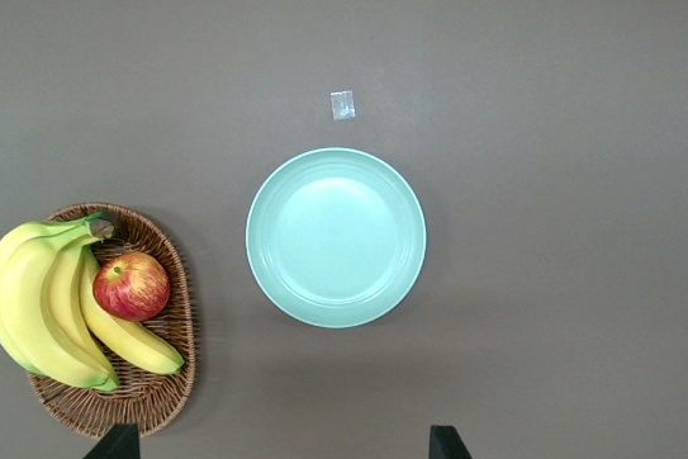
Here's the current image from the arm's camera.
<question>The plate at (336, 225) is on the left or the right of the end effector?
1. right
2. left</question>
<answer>1. right</answer>
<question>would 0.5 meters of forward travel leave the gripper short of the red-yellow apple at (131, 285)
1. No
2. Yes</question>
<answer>1. No</answer>
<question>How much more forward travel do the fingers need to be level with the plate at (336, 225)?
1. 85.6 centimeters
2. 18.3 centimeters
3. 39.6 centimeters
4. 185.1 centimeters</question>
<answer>3. 39.6 centimeters</answer>
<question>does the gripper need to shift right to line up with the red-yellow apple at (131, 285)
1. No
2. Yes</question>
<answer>1. No</answer>
